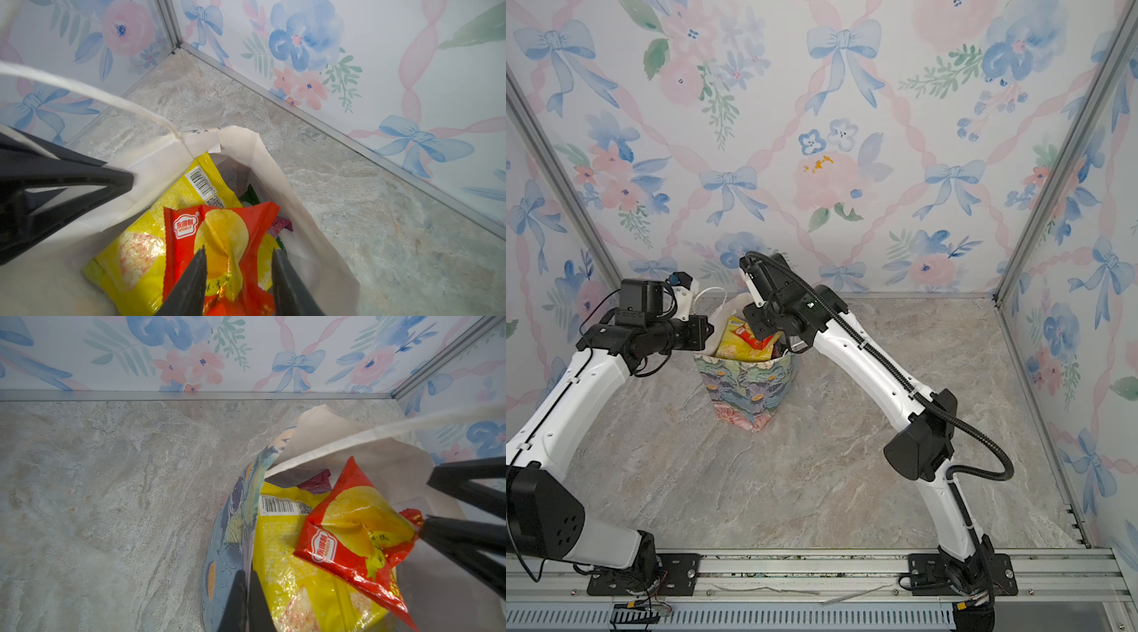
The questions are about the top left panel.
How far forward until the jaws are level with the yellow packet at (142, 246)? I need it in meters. Approx. 0.048 m.
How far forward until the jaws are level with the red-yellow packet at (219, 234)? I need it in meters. Approx. 0.033 m.
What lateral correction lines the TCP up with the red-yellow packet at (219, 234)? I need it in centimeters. 1.4 cm to the left.
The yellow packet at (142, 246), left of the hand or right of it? Left.
